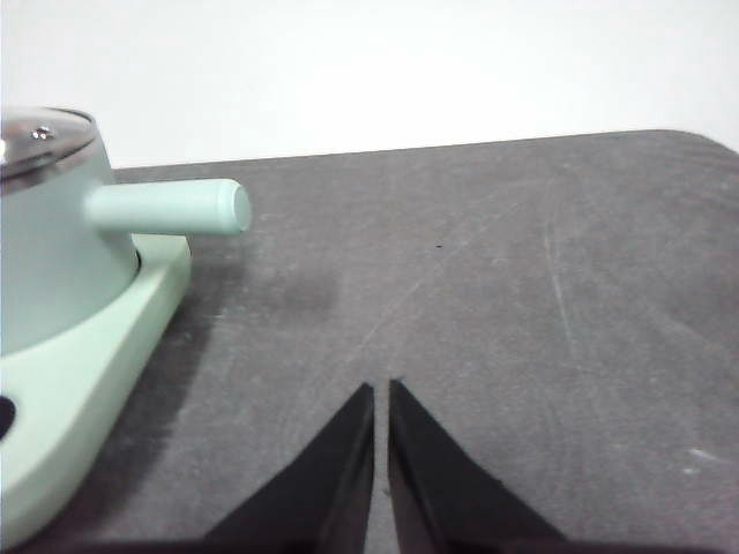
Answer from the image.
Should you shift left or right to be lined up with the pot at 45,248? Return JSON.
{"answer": "left"}

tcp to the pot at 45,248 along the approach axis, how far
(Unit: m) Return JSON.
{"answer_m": 0.151}

